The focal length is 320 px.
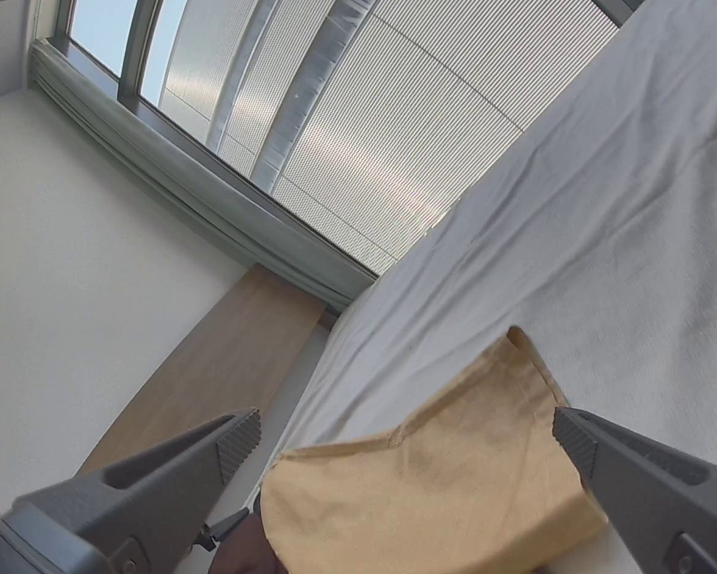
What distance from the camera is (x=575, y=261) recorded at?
0.921 feet

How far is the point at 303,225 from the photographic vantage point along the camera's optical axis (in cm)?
141.6

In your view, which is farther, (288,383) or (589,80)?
(288,383)

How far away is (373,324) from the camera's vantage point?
89.5 cm

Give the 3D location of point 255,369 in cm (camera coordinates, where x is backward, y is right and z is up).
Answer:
(-118.4, -39.4, -31.6)

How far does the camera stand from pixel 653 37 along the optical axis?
0.993 feet

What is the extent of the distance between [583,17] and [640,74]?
601 millimetres

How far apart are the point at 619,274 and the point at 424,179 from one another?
97.3 centimetres

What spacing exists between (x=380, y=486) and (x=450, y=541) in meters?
0.148

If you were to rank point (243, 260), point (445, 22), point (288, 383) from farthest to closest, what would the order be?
point (243, 260)
point (288, 383)
point (445, 22)

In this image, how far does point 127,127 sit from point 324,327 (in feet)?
4.332

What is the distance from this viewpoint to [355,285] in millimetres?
1376

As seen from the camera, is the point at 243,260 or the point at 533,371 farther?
the point at 243,260

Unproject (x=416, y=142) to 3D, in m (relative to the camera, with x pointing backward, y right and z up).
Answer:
(-1.033, 0.199, 0.513)

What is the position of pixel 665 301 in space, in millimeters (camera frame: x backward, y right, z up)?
(-161, 216, -17)

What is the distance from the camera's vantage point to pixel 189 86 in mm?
1207

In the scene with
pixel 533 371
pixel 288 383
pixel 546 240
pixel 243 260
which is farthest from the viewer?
pixel 243 260

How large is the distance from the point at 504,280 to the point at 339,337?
87.0cm

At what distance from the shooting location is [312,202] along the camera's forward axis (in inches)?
52.42

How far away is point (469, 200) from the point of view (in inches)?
32.14

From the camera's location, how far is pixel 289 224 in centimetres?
136.1

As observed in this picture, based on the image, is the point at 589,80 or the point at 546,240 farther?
the point at 589,80

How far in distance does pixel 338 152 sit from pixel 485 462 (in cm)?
115.2
